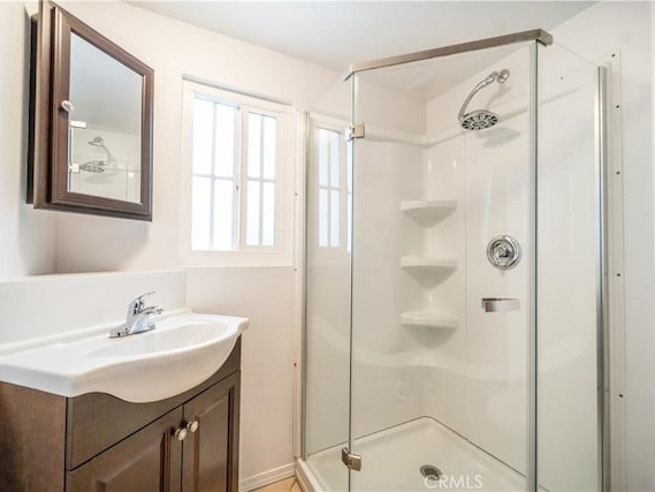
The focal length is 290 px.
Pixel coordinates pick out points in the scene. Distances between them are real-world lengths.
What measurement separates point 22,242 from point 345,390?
4.34 feet

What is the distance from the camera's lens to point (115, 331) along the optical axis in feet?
3.08

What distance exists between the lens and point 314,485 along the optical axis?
1324 mm

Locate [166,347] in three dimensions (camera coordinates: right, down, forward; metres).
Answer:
(-0.57, 0.36, 1.03)

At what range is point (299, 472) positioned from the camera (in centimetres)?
147

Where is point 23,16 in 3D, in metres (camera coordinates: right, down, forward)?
(-0.89, -0.67, 0.86)

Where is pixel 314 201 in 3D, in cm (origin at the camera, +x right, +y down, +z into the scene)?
(-7, -24, 156)

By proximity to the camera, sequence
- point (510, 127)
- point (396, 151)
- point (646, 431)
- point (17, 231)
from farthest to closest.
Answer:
point (396, 151) > point (510, 127) > point (646, 431) > point (17, 231)

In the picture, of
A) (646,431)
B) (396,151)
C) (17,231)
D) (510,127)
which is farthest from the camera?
(396,151)

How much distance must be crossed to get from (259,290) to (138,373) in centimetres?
78

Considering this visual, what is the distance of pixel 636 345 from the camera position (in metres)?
1.04

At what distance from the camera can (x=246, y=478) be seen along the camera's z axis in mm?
1407

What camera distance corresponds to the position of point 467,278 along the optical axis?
1.60 meters

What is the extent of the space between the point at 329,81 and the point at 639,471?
7.03ft

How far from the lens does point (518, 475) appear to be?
4.19 ft

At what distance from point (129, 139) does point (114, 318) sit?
0.68 meters

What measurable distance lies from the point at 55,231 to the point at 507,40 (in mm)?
1809

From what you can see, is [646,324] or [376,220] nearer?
[646,324]

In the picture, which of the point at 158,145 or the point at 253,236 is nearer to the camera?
the point at 158,145

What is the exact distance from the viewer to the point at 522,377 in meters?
1.31

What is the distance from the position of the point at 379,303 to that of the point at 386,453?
0.73m

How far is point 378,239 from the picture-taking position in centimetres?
155

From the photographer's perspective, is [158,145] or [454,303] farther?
[454,303]
